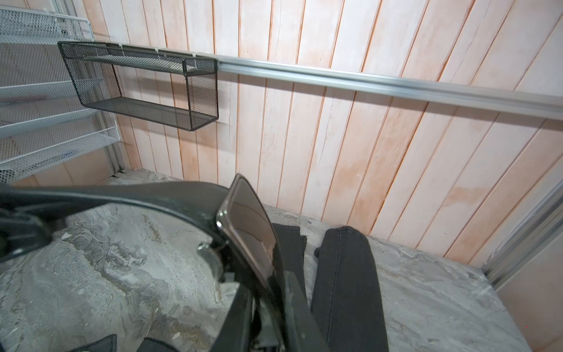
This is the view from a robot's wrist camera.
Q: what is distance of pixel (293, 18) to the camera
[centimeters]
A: 42.5cm
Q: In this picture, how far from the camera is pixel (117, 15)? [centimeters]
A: 51.9cm
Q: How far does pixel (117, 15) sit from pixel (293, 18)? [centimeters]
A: 47.1cm
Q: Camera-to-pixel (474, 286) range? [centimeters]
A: 45.6cm
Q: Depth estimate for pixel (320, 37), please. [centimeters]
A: 42.3cm
